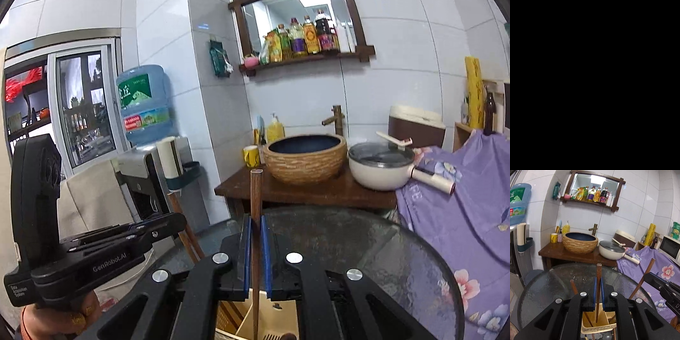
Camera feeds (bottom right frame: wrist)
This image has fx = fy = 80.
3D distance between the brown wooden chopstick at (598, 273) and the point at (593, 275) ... 44.2 centimeters
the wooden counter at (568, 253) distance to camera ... 73.4 centimeters
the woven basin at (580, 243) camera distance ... 68.3 centimeters
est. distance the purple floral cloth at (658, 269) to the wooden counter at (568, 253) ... 96.9 centimeters
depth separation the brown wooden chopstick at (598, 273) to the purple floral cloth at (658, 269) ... 56.1 centimeters
